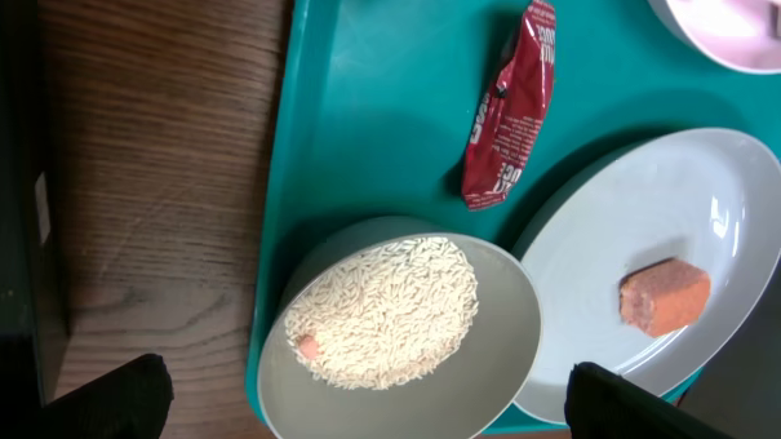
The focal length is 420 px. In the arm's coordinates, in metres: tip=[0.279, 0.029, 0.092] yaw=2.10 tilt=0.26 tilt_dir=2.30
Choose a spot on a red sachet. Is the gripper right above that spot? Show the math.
Red sachet: at (518, 93)
Where the gripper would land: (311, 218)
Offset right in the picture ≈ 0.081 m
Offset up in the picture ≈ 0.053 m
Picture right, in the arm's axes = (cos(yaw), sin(yaw)) = (cos(2.10), sin(2.10)) = (-0.505, 0.863)
Picture up, in the arm's axes = (-sin(yaw), cos(yaw)) = (-0.863, -0.505)
Move = offset right * picture right + offset up * picture up = 0.081 * (-0.505, 0.863) + 0.053 * (-0.863, -0.505) = (-0.087, 0.043) m
New position = tip + move = (0.279, 0.029) + (-0.087, 0.043) = (0.192, 0.072) m
Distance to move = sqrt((-0.087)^2 + 0.043^2) = 0.097 m
Lined up (within 0.02 m)? 0.097 >= 0.02, so no
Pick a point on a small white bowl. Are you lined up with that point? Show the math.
Small white bowl: at (724, 25)
Where the gripper would land: (311, 218)
Offset right in the picture ≈ 0.189 m
Offset up in the picture ≈ 0.080 m
Picture right, in the arm's axes = (cos(yaw), sin(yaw)) = (cos(2.10), sin(2.10)) = (-0.505, 0.863)
Picture up, in the arm's axes = (-sin(yaw), cos(yaw)) = (-0.863, -0.505)
Move = offset right * picture right + offset up * picture up = 0.189 * (-0.505, 0.863) + 0.080 * (-0.863, -0.505) = (-0.164, 0.123) m
New position = tip + move = (0.279, 0.029) + (-0.164, 0.123) = (0.115, 0.152) m
Distance to move = sqrt((-0.164)^2 + 0.123^2) = 0.205 m
Lined up (within 0.02 m)? 0.205 >= 0.02, so no
